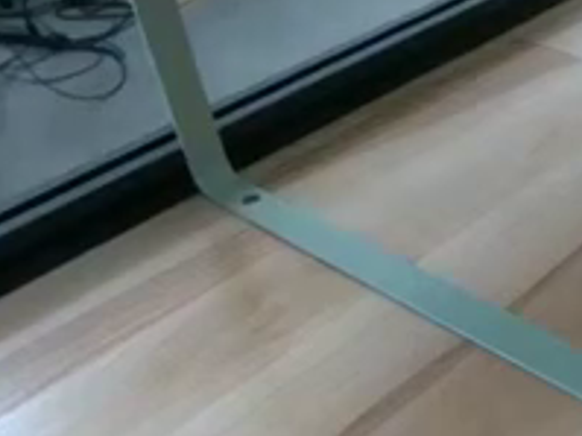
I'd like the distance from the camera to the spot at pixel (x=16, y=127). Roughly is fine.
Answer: About 250 centimeters from the camera.
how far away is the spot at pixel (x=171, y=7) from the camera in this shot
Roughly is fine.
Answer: That's 33 centimeters.
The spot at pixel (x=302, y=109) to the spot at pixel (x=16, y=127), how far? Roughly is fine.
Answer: Around 220 centimeters.
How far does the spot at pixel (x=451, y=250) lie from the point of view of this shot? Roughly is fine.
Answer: Roughly 31 centimeters from the viewpoint.
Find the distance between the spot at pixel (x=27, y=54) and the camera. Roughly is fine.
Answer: It's about 287 centimeters away.
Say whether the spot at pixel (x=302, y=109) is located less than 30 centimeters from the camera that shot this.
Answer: no
